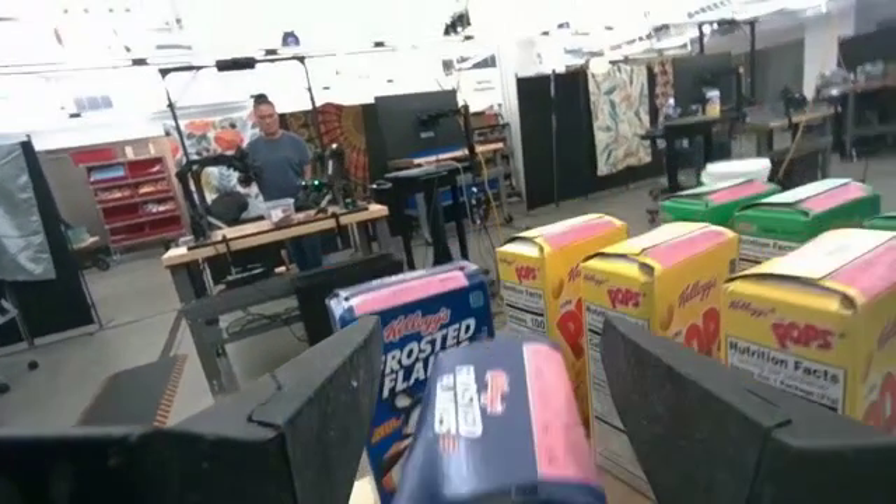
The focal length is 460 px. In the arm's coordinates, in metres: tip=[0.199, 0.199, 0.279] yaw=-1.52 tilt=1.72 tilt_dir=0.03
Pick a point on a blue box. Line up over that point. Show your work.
Blue box: pixel (430, 303)
Where the gripper would land: (500, 387)
Error right in the picture ≈ -0.022 m
Error up in the picture ≈ 0.093 m
Picture right, in the arm's axes = (cos(yaw), sin(yaw)) = (cos(-1.52), sin(-1.52)) = (0.051, -0.999)
Picture up, in the arm's axes = (-sin(yaw), cos(yaw)) = (0.999, 0.051)
Move = error right × picture right + error up × picture up = -0.022 × (0.051, -0.999) + 0.093 × (0.999, 0.051) = (0.092, 0.027) m
New position = tip + move = (0.199, 0.199) + (0.092, 0.027) = (0.291, 0.226) m
Distance to move = √(0.092² + 0.027²) = 0.096 m
Lined up before the move (within 0.02 m)? 0.096 ≥ 0.02, so no
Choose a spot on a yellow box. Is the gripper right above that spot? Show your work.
Yellow box: pixel (809, 312)
Where the gripper would land: (500, 387)
Error right in the picture ≈ 0.101 m
Error up in the picture ≈ 0.031 m
Picture right, in the arm's axes = (cos(yaw), sin(yaw)) = (cos(-1.52), sin(-1.52)) = (0.051, -0.999)
Picture up, in the arm's axes = (-sin(yaw), cos(yaw)) = (0.999, 0.051)
Move = error right × picture right + error up × picture up = 0.101 × (0.051, -0.999) + 0.031 × (0.999, 0.051) = (0.036, -0.099) m
New position = tip + move = (0.199, 0.199) + (0.036, -0.099) = (0.235, 0.100) m
Distance to move = √(0.036² + (-0.099)²) = 0.105 m
Lined up (within 0.02 m)? 0.105 ≥ 0.02, so no
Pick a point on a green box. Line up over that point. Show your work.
Green box: pixel (832, 203)
Where the gripper would land: (500, 387)
Error right in the picture ≈ 0.195 m
Error up in the picture ≈ 0.140 m
Picture right, in the arm's axes = (cos(yaw), sin(yaw)) = (cos(-1.52), sin(-1.52)) = (0.051, -0.999)
Picture up, in the arm's axes = (-sin(yaw), cos(yaw)) = (0.999, 0.051)
Move = error right × picture right + error up × picture up = 0.195 × (0.051, -0.999) + 0.140 × (0.999, 0.051) = (0.150, -0.188) m
New position = tip + move = (0.199, 0.199) + (0.150, -0.188) = (0.349, 0.011) m
Distance to move = √(0.150² + (-0.188)²) = 0.241 m
Lined up before the move (within 0.02 m)? 0.241 ≥ 0.02, so no
